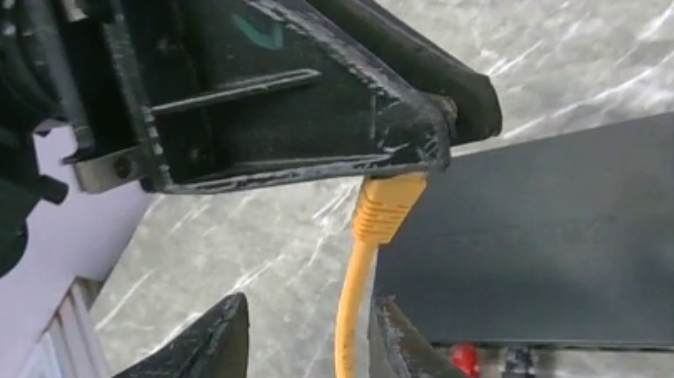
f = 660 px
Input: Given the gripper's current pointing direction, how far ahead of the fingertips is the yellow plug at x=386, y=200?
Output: Counting only the direction the gripper points, the yellow plug at x=386, y=200 is ahead of the jaw tips by 1.1 inches.
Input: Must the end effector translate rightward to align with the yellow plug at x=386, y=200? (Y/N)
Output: Y
